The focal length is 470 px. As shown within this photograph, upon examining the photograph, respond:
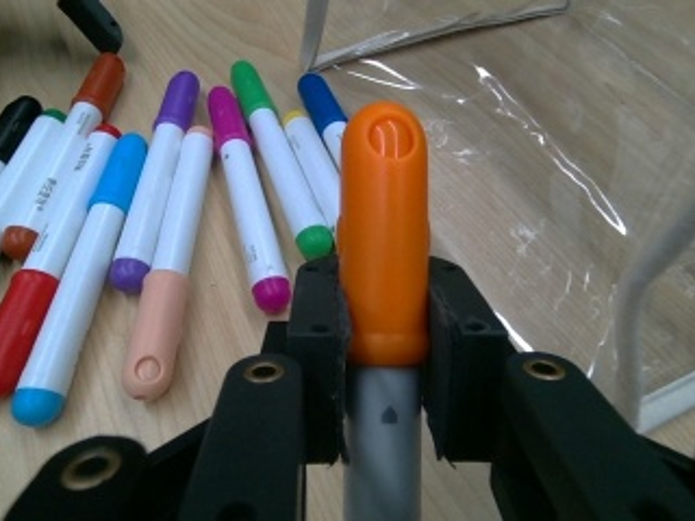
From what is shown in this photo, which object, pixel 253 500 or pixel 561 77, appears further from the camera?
pixel 561 77

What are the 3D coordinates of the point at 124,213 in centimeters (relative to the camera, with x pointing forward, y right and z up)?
(19.8, -9.5, 2.0)

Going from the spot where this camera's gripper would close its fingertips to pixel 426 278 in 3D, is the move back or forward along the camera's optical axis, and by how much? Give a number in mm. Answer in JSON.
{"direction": "back", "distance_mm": 23}

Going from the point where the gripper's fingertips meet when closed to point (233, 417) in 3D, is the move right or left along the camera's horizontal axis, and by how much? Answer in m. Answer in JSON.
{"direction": "left", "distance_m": 0.021}

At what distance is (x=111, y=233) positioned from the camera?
19.1 centimetres

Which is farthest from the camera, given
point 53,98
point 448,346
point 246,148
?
point 53,98

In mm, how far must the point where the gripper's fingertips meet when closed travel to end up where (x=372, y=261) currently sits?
27

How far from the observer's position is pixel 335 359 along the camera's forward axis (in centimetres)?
7.3

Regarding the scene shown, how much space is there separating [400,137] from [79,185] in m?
0.169

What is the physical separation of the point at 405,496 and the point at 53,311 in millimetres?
146

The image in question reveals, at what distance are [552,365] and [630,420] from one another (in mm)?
123

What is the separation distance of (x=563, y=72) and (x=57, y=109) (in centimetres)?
28.6

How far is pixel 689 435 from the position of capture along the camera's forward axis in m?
0.165

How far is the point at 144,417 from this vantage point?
0.524ft

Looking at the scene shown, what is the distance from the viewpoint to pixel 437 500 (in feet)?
0.490

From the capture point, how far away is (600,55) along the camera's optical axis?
11.95 inches

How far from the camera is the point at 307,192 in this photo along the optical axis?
0.677 feet

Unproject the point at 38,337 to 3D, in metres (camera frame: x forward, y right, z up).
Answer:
(0.162, -0.109, -0.027)

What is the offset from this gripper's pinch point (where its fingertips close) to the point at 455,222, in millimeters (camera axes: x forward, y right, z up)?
(104, 42, 26)

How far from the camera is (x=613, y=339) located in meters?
0.186

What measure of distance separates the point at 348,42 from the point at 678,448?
0.270 metres

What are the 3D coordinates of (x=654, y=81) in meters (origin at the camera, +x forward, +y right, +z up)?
(0.289, 0.187, 0.109)

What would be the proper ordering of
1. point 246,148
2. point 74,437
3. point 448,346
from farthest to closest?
1. point 246,148
2. point 74,437
3. point 448,346

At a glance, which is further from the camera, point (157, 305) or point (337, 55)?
point (337, 55)

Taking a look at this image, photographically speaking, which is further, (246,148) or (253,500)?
(246,148)

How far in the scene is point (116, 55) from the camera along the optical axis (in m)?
0.256

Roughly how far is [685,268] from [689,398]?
0.207 feet
